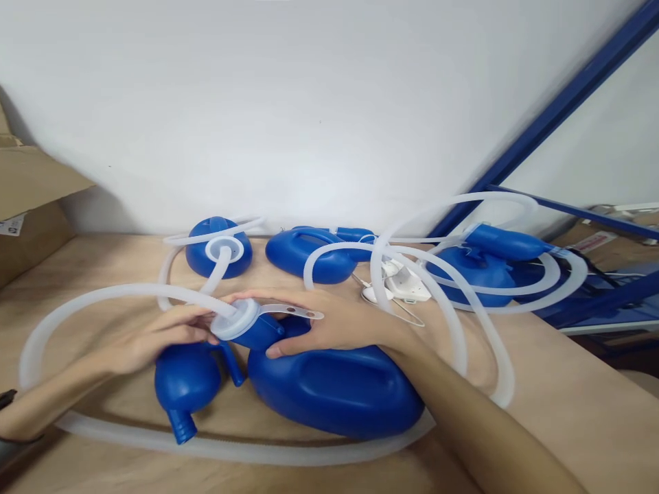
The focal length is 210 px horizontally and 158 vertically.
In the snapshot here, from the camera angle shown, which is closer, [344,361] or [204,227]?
[344,361]

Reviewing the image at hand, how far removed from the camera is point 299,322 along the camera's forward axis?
25.5cm

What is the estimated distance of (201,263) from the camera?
37.0cm

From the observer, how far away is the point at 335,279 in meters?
0.474

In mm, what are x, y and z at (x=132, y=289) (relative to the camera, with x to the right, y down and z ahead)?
(-209, 62, 185)

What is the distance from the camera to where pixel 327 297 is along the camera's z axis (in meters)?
0.242

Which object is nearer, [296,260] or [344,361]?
[344,361]

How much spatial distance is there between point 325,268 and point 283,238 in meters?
0.128

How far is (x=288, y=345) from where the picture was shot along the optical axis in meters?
0.216

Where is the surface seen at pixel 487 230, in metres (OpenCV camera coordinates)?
(0.306, -0.044, 0.522)

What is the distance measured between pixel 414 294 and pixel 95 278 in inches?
25.34

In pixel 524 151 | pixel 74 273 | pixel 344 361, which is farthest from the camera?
pixel 524 151

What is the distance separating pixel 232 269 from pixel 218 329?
0.781 ft

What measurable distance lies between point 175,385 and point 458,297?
52.1 centimetres

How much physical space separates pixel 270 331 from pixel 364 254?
29.0 cm

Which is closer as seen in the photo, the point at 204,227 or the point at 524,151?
the point at 204,227

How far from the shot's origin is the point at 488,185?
0.692 meters

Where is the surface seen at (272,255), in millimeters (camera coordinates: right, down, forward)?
(-132, 26, 481)

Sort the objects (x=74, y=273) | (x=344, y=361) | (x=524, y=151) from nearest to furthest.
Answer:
(x=344, y=361), (x=74, y=273), (x=524, y=151)

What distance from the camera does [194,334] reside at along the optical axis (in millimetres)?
185

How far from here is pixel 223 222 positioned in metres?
0.398

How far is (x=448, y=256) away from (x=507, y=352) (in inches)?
9.88

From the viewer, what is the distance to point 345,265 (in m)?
0.457
